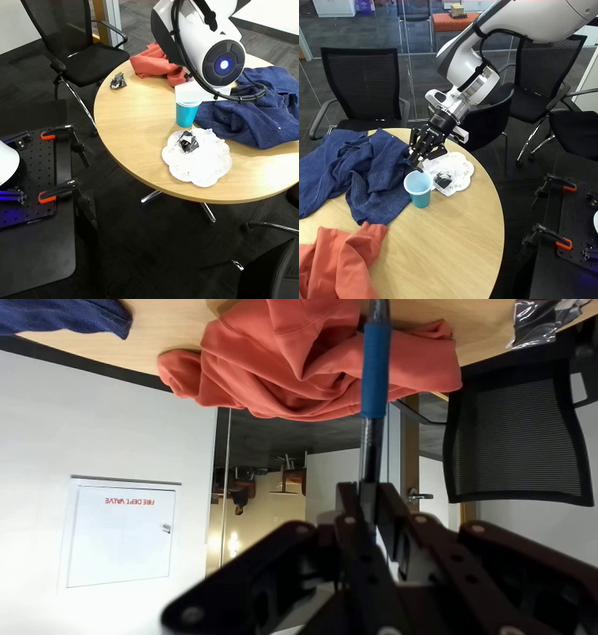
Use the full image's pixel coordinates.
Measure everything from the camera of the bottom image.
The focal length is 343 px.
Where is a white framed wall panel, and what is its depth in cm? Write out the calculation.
Pixel: (122, 541)
Edge pixels: (114, 583), (124, 479)
Apparent size = sqrt((124 - 114)^2 + (583 - 479)^2) = 104 px
Actual size ≈ 82.6 cm
Depth = focal length * actual size / apparent size = 343 * 82.6 / 104 = 272.4 cm
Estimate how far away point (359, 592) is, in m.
0.083
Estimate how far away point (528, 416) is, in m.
1.248
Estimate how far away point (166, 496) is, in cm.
303.6
